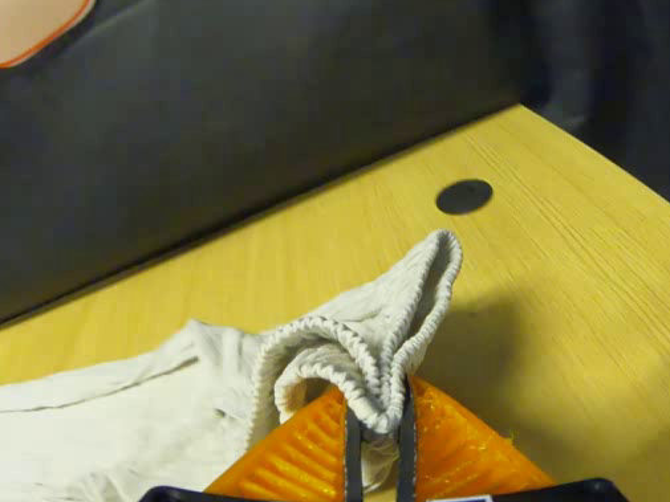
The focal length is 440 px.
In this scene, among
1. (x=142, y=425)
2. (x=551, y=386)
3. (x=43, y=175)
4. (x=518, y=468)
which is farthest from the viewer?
(x=43, y=175)

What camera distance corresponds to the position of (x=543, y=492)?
67 millimetres

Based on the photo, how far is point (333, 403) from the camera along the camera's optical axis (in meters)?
0.127

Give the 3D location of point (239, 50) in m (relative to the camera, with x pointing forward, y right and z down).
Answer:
(0.369, -0.099, -0.220)

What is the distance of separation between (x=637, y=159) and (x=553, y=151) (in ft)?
0.646

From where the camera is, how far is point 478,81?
0.455m

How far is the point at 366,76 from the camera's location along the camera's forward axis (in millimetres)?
423

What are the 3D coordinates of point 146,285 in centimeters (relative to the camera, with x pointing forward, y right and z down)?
(52.2, -24.9, 5.7)

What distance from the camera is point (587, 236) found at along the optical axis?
30.3 cm

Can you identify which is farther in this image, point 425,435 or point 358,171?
point 358,171

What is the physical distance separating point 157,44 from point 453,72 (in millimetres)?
331

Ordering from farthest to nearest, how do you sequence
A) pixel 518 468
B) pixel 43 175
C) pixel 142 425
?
pixel 43 175
pixel 142 425
pixel 518 468

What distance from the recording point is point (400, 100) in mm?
453

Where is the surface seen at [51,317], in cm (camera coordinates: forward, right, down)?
(55.6, -44.9, 13.2)

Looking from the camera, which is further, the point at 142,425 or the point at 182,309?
the point at 182,309

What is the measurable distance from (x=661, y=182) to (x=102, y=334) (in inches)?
30.61

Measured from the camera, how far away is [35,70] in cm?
32.5

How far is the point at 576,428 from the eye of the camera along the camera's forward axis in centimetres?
19.8

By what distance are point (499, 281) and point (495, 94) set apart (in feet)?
1.015

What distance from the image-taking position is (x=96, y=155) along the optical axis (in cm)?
42.1

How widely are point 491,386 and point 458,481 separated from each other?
18.2cm

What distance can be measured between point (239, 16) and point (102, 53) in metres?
0.147

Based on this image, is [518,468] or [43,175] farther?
[43,175]
